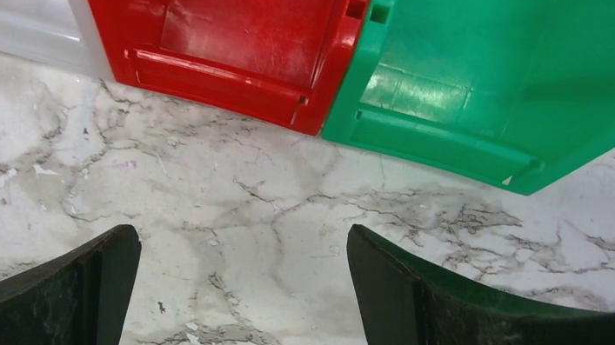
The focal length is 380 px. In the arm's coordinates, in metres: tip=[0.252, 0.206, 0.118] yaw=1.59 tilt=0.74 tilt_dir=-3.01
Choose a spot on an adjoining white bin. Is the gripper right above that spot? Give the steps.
Adjoining white bin: pixel (25, 31)
Spot straight below the gripper: (264, 192)
Error right in the image ≈ -0.127 m
Error up in the image ≈ 0.096 m
Image right, in the arm's axes = (cos(yaw), sin(yaw)) = (cos(1.59), sin(1.59)) = (-0.019, 1.000)
Image up, in the arm's axes = (-sin(yaw), cos(yaw)) = (-1.000, -0.019)
Move = error right · image right + error up · image up = -0.127 · (-0.019, 1.000) + 0.096 · (-1.000, -0.019) = (-0.094, -0.129) m
Goal = tip + move = (0.252, 0.206) + (-0.094, -0.129) = (0.158, 0.077) m
Length of the move = √((-0.094)² + (-0.129)²) = 0.160 m
Lined up (within 0.02 m)? 0.160 ≥ 0.02, so no
